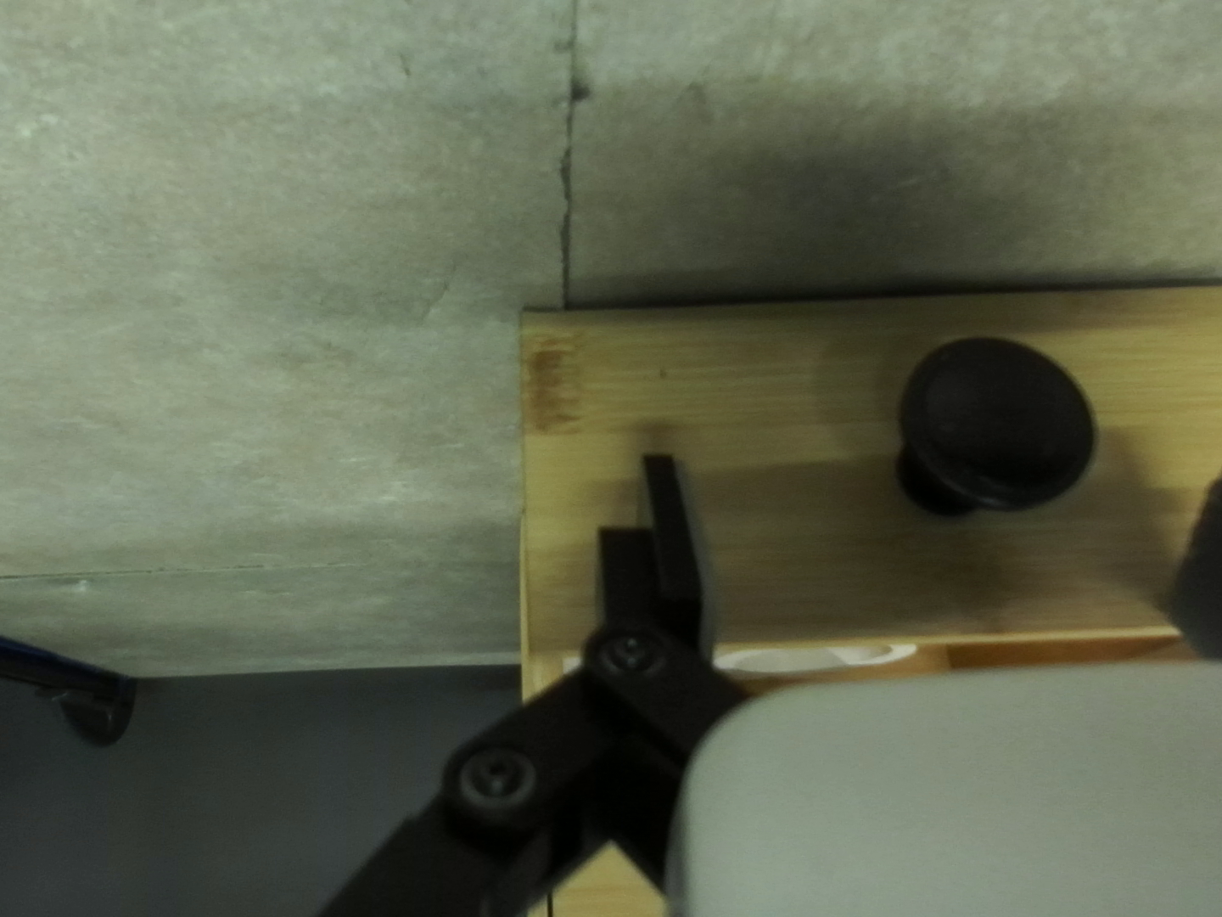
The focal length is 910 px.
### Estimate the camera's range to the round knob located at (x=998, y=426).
about 0.154m

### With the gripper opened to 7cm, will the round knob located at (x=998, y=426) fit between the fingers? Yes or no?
yes

